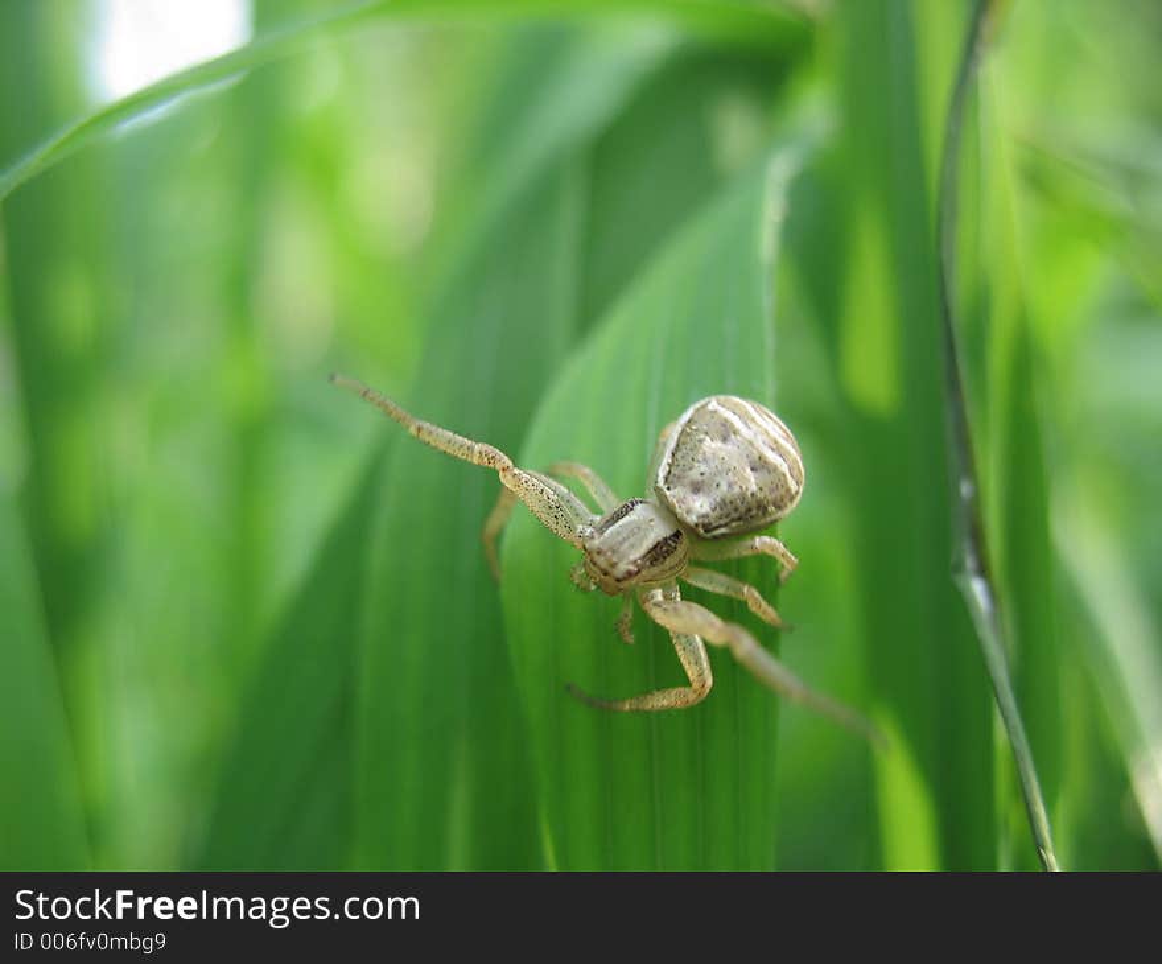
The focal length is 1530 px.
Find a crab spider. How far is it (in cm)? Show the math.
Pixel: (664, 534)
Edge pixels: (332, 375), (878, 736)
Size in pixels = sqrt((878 - 332)^2 + (736 - 375)^2) = 655 px
True size: about 1.9 cm
Distance = focal length * true size / size in pixels = 1530 * 1.9 / 655 = 4.4 cm
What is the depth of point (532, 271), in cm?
5.1
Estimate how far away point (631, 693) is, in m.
0.040
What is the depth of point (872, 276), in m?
0.049
